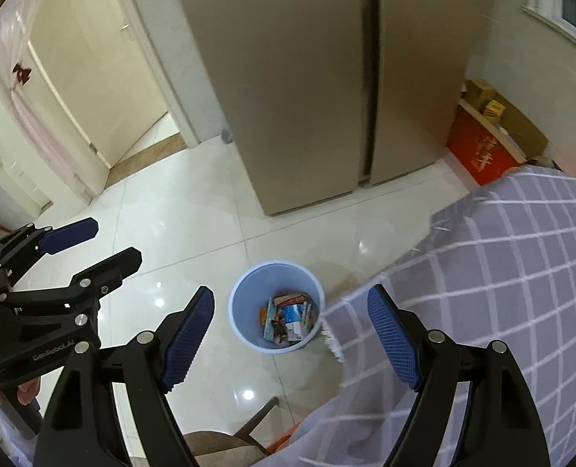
the point at (131, 232)-the point at (395, 147) closer to camera: point at (395, 147)
farther from viewpoint the point at (453, 147) vs the point at (286, 333): point at (453, 147)
sensor-to-point at (431, 314) distance (centimetres): 12
true distance the point at (114, 223) to the point at (431, 314) (centimetres): 156
